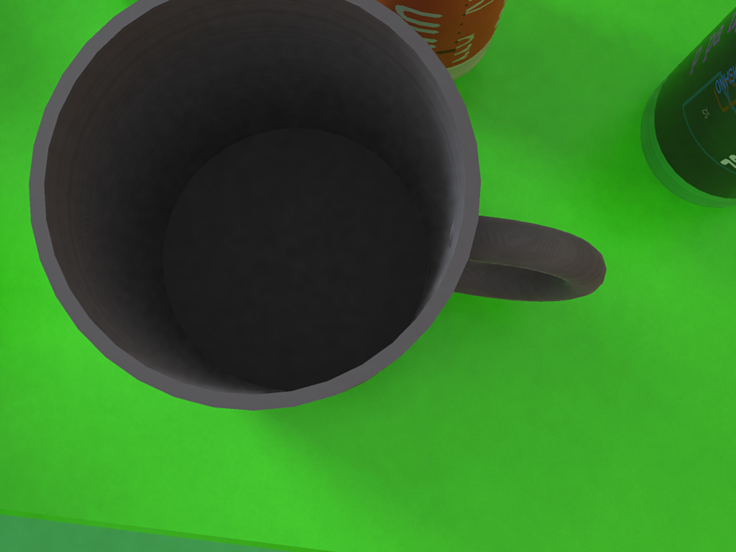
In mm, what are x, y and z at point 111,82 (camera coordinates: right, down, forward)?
(-55, -41, 202)

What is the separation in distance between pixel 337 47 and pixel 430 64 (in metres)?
0.038

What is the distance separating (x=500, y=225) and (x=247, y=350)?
11.6cm

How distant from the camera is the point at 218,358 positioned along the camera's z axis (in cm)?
29.1

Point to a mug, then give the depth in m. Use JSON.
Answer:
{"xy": [271, 199], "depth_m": 0.297}

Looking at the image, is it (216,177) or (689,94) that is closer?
(689,94)

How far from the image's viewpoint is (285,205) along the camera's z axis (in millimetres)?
296

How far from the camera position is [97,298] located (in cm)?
20.1

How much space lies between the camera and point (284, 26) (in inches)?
8.40

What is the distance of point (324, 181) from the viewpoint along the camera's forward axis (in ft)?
0.975

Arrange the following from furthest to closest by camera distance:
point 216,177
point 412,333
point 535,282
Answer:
point 216,177 > point 535,282 > point 412,333

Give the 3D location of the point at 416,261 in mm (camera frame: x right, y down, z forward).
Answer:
(15, -4, 295)

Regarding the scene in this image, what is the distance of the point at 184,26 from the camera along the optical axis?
0.204 metres

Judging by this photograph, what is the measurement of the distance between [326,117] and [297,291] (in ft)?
0.177

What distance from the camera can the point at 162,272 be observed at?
0.956 feet

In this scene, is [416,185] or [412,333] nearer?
[412,333]

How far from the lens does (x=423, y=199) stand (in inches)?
10.85

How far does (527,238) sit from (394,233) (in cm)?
10.0
